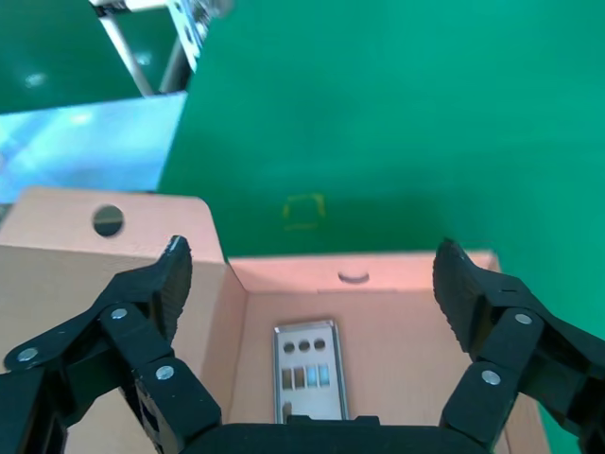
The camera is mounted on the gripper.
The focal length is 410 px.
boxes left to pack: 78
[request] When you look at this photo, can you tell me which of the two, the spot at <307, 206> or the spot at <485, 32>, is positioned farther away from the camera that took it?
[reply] The spot at <485, 32> is farther.
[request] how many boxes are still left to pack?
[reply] there are 78 boxes left to pack.
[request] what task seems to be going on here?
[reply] it looks like the gripper is either packing an item into a cardboard box or taking one out.
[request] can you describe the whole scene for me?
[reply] an open cardboard box sits on a bright green surface, with a flat silvery-white item inside that has dark round spots and small coloured rectangles on it. black gripper fingers come in from both sides at the bottom of the view. at the top left there's a shiny pale blue surface and some metal parts.
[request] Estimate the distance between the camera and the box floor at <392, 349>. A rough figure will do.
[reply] Depth: 29 cm.
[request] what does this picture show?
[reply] a black two-fingered gripper is held over an open cardboard box with a small silvery-white item inside, all on a green surface.
